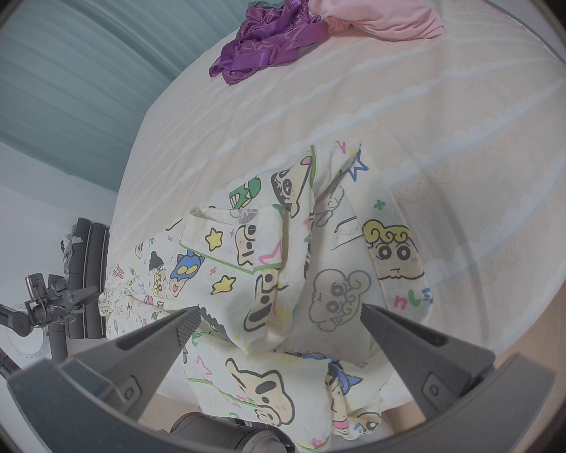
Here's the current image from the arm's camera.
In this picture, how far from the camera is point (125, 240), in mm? roughly 337 millimetres
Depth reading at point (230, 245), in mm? roughly 151 millimetres
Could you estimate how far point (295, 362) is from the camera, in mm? roughly 79 millimetres
